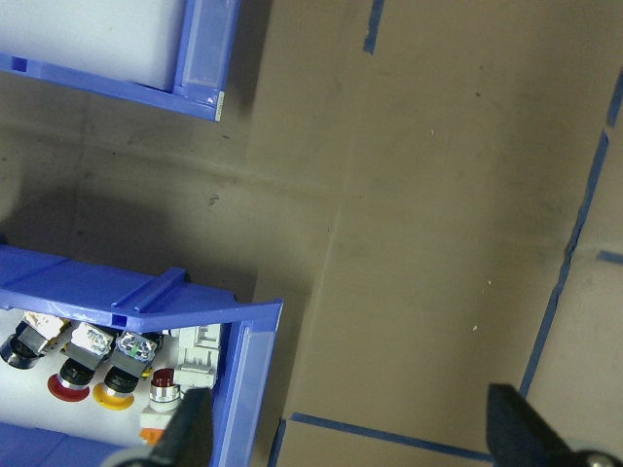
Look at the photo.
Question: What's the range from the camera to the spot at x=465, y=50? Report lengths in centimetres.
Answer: Close to 40.5 centimetres.

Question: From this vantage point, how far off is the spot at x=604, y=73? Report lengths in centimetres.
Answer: I'd estimate 40.5 centimetres.

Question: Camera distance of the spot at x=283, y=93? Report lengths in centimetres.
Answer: It's 41.8 centimetres away.

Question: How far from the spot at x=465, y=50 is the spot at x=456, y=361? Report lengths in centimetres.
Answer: Roughly 30.2 centimetres.

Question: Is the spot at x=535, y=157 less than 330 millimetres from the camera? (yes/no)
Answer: no

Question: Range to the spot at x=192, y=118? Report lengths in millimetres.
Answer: About 423 millimetres.

